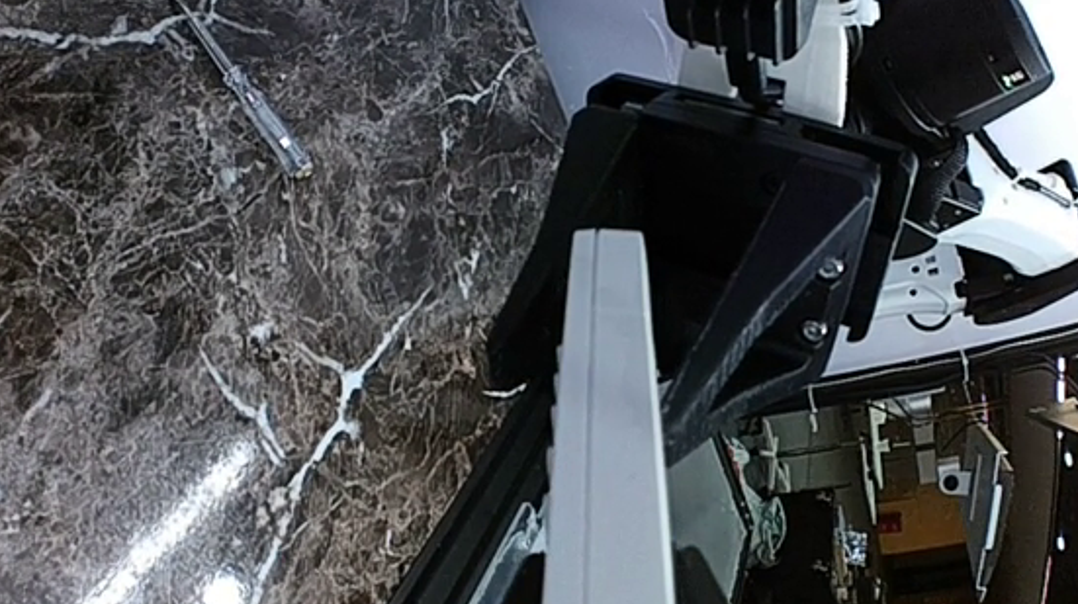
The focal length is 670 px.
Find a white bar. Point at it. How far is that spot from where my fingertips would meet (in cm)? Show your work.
Where the fingertips would meet: pixel (614, 577), depth ≈ 9.2 cm
White bar: pixel (603, 493), depth ≈ 8.1 cm
Forward = object depth − fingertip depth = 8.1 − 9.2 = -1.1 cm
Right of the fingertips ≈ -0.2 cm
Down from the fingertips ≈ -1.9 cm
Straight-line distance = √(forward² + right² + down²) = √((-1.1)² + (-0.2)² + (-1.9)²) = 2.2 cm
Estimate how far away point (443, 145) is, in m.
0.490
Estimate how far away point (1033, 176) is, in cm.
38.5
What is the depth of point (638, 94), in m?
0.206
